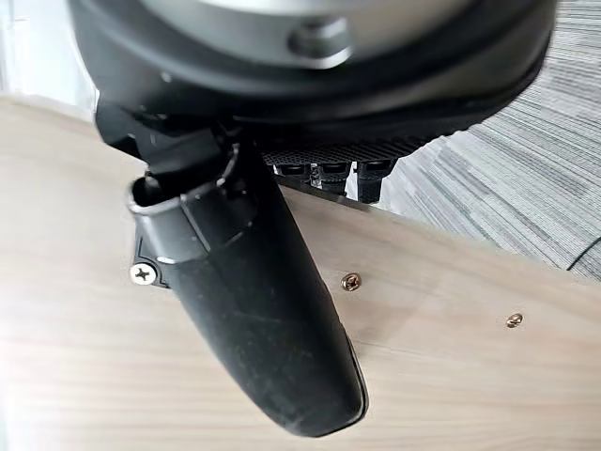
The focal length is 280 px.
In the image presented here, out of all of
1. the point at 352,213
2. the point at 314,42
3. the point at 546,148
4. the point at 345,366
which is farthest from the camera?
the point at 546,148

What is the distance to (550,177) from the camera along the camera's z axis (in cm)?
72.9

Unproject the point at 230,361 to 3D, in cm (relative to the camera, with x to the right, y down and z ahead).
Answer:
(-1.6, 3.0, 6.6)

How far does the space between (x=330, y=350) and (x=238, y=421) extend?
82mm

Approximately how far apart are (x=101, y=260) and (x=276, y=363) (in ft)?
0.210

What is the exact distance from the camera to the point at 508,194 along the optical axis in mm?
814

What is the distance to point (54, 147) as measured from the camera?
0.252 feet

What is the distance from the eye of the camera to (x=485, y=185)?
2.899 ft

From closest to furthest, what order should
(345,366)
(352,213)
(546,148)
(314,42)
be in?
(314,42)
(345,366)
(352,213)
(546,148)

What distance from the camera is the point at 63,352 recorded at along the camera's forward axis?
0.099m

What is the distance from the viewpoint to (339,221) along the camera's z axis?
10.1 cm

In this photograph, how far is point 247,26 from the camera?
4.2 centimetres

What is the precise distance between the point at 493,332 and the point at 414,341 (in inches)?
1.77

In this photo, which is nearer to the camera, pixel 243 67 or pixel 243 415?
pixel 243 67

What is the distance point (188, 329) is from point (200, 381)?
2.6 cm

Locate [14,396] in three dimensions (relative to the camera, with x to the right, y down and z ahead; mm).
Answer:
(-100, 58, 99)

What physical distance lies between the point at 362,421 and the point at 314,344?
0.106 m

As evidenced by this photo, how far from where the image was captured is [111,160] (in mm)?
80

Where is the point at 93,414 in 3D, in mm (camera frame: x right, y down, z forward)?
(-79, 70, 110)

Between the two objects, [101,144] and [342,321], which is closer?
[101,144]

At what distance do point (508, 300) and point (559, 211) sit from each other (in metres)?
0.780

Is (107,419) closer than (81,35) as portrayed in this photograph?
No

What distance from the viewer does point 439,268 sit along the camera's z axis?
0.118 meters
